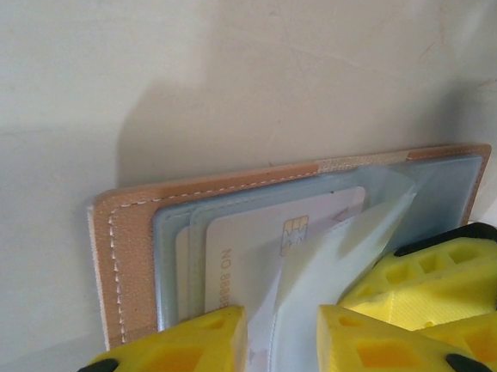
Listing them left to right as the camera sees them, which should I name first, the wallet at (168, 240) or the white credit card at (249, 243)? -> the wallet
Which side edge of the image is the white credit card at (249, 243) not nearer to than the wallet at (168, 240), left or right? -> left
